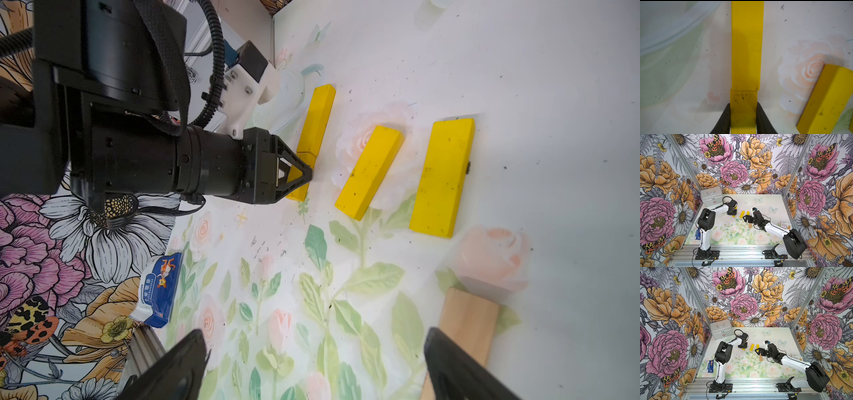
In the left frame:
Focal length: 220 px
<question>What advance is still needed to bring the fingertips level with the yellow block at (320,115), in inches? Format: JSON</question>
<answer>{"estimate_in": 10.1}</answer>
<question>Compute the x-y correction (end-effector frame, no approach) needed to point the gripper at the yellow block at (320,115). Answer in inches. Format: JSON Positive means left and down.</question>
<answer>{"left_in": -0.2, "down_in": -2.3}</answer>
